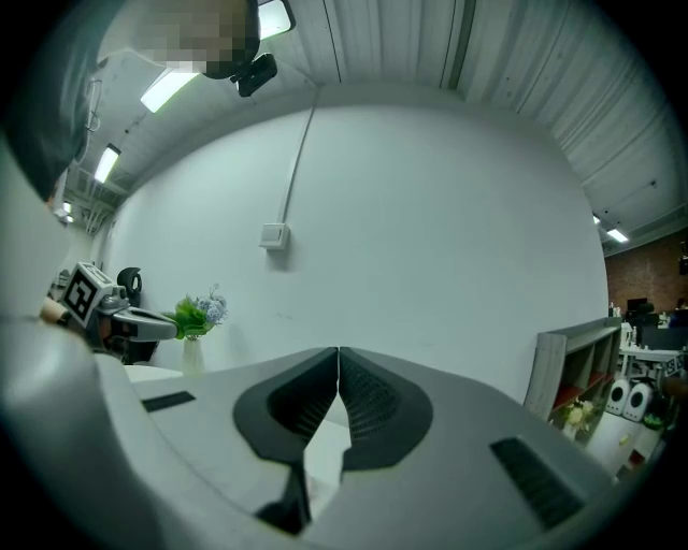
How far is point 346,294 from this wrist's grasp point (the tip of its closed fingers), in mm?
391

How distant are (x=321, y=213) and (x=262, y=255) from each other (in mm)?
265

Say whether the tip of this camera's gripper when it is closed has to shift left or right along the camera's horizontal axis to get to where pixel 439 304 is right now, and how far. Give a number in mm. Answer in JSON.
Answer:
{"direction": "right", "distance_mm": 300}

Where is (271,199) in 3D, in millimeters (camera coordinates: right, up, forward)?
(-298, 299, 600)

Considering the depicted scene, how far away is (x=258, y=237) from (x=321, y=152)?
1.509 ft

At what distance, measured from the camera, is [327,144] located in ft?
2.03

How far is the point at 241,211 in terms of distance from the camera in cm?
61.4

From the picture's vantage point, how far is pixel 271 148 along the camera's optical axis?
26.21 inches

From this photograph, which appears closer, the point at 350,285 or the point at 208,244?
the point at 350,285

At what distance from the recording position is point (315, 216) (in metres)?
0.56

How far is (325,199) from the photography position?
566 mm

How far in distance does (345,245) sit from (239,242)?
435 millimetres

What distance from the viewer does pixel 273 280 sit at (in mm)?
536

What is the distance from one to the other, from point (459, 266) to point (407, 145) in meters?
0.55

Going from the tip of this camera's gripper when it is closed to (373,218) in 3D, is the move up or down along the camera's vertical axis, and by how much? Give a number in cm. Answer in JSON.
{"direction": "up", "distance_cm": 23.5}

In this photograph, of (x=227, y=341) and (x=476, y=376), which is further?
(x=227, y=341)

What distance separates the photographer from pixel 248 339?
0.51 m

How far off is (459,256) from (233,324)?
0.84 m

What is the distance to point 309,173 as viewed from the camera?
59.8 cm

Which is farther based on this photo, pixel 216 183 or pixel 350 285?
pixel 216 183

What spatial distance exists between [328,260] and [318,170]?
38.9cm

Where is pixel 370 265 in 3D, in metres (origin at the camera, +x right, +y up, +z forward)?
(0.082, 0.020, 0.503)

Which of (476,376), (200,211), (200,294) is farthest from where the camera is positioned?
(200,211)

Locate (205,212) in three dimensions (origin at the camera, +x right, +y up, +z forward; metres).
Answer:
(-0.707, 0.308, 0.654)

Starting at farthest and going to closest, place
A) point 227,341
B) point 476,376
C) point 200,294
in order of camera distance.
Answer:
point 200,294, point 227,341, point 476,376

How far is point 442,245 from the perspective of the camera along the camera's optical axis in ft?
1.59

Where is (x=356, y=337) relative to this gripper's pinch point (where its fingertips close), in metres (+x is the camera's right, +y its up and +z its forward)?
(0.044, -0.146, 0.363)
